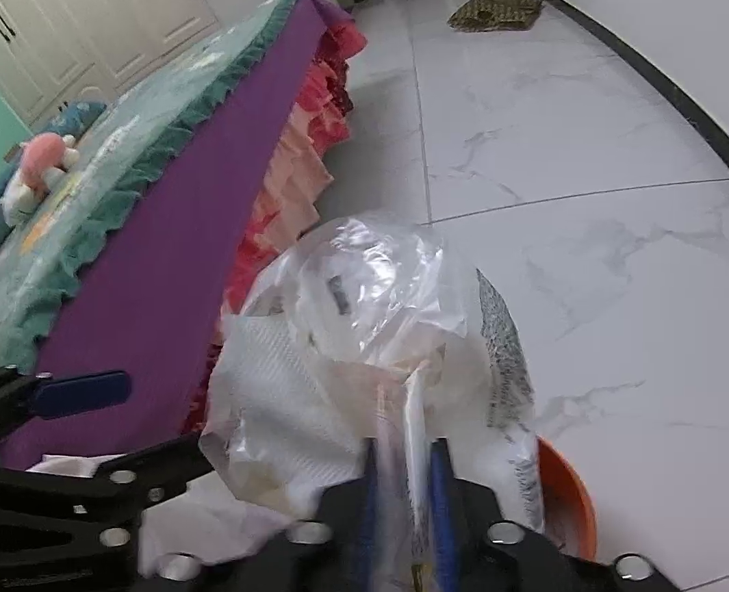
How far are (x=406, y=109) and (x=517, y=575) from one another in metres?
1.43

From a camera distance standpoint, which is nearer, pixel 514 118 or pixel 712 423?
pixel 712 423

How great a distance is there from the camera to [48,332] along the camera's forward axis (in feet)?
0.94

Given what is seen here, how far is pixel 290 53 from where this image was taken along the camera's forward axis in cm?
86.7

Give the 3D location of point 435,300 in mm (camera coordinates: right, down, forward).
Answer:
(21, 1, 127)

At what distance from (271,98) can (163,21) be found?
174.0 centimetres

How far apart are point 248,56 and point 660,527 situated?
1.04m

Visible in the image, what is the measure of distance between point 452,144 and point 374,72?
80.7 centimetres

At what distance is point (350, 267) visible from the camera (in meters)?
0.14

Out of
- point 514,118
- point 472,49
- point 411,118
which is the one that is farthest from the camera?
point 472,49

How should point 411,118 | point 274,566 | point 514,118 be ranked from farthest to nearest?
point 411,118, point 514,118, point 274,566

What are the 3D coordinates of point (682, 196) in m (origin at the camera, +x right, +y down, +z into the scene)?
(0.691, -0.247, 0.722)

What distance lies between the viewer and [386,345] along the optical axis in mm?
120

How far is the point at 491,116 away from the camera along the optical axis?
1.12 m

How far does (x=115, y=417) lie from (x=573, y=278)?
0.73 meters

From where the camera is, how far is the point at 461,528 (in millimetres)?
75

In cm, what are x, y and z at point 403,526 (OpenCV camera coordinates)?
(1.0, 6.1, 10.0)

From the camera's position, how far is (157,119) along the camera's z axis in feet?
1.72

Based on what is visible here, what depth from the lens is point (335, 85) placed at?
1.15m

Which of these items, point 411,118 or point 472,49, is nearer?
point 411,118

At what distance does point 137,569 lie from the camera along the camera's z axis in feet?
0.25

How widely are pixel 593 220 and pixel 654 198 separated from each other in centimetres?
17.3
